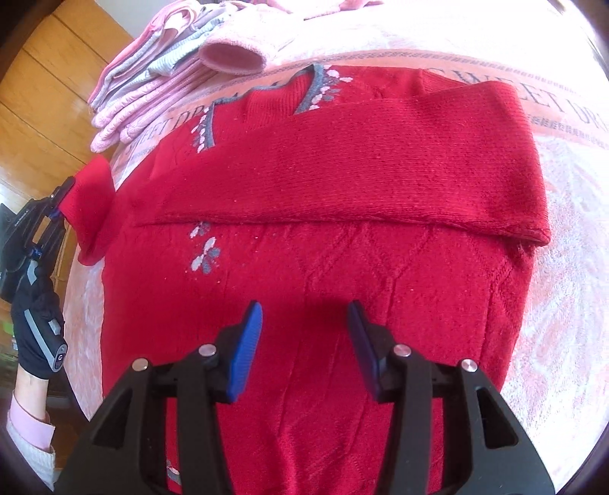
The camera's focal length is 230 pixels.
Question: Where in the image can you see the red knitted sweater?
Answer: (304, 266)

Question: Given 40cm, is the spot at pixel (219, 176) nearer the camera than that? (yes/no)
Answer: Yes.

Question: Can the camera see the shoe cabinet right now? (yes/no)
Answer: No.

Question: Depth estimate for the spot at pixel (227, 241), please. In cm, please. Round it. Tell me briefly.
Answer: The depth is 17cm.

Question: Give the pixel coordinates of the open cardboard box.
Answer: There isn't an open cardboard box in this view.

